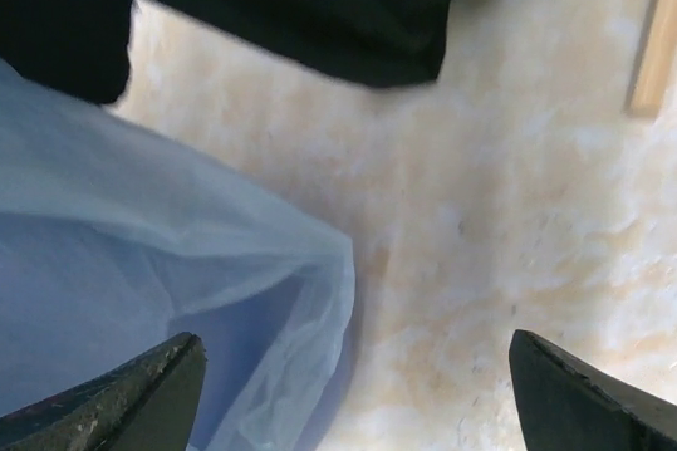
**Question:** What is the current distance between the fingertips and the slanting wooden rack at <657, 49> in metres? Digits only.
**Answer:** 0.220

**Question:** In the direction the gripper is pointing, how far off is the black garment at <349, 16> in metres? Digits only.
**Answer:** 0.141

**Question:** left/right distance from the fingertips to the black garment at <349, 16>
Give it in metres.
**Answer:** 0.004 to the left

